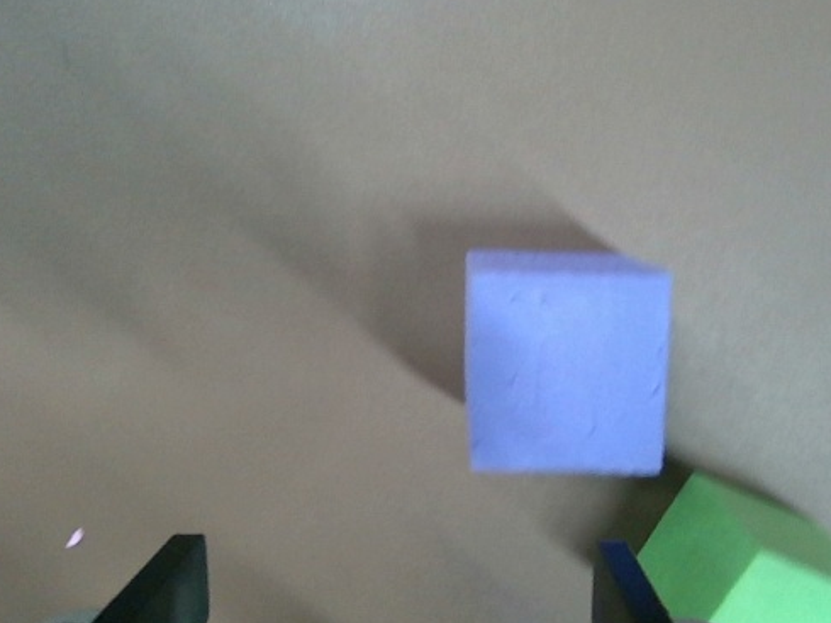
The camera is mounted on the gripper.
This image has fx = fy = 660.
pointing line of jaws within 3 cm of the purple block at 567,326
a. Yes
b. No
b.
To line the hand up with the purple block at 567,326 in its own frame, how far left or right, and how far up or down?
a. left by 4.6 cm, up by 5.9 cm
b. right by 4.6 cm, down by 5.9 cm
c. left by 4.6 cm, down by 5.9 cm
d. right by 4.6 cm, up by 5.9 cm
d.
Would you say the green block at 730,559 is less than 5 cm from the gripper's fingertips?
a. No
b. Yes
a.
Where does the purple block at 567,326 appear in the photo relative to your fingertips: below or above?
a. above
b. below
a.
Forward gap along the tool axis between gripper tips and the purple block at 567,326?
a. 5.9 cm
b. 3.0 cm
b.
